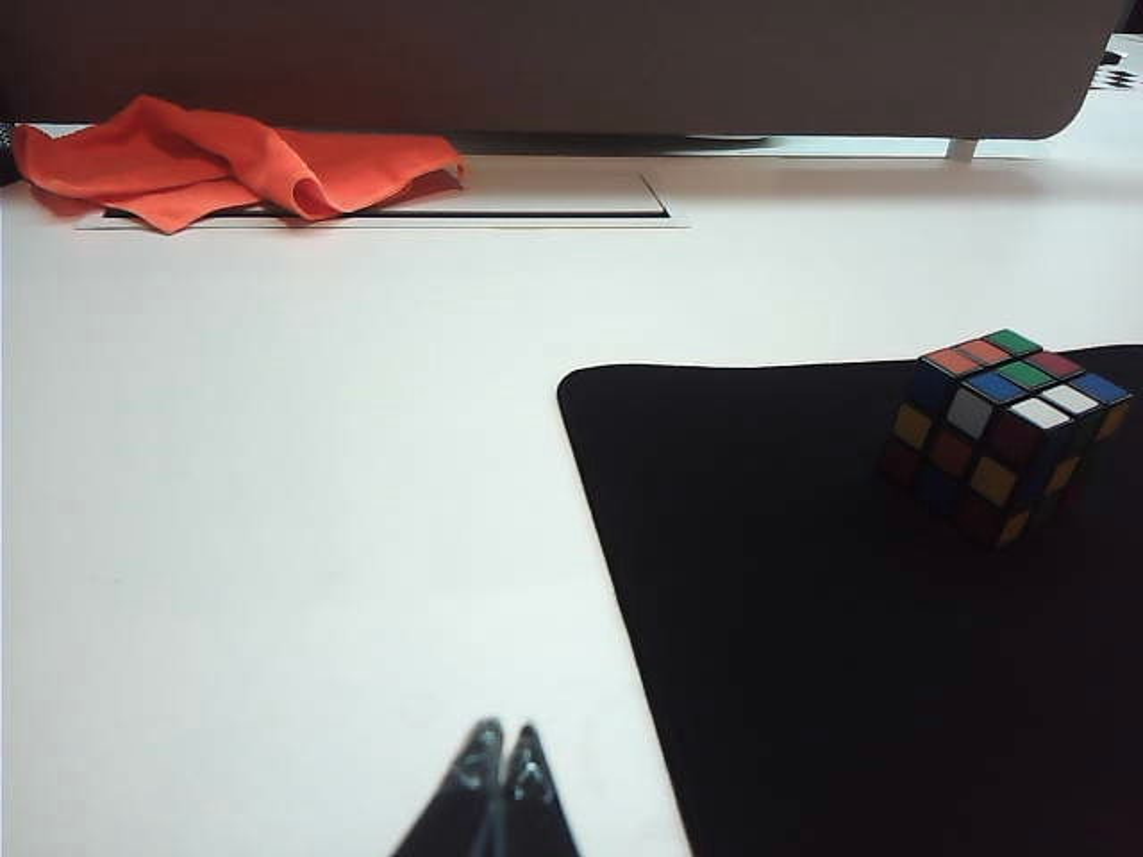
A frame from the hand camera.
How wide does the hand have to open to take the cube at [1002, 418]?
7.2 centimetres
